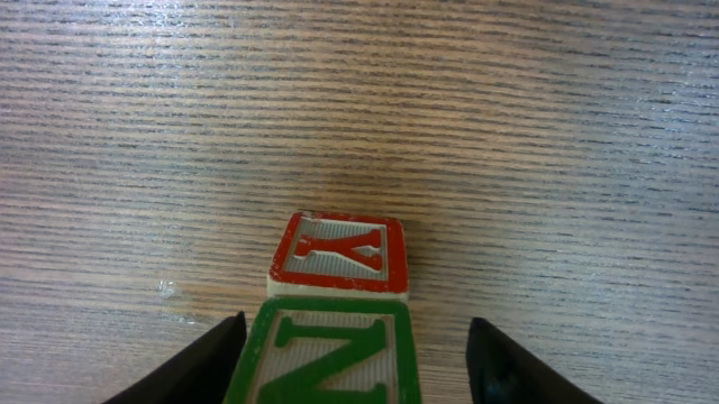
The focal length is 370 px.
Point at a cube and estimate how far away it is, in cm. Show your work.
Position in the image: (328, 354)
Edges: (244, 350), (413, 350)
Apparent size = 413 - 244 = 169 px
Physical size ≈ 2.9 cm
Depth = focal length * physical size / apparent size = 370 * 2.9 / 169 = 6.3 cm
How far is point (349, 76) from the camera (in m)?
0.084
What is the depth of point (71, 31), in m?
0.083
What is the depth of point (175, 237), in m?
0.108
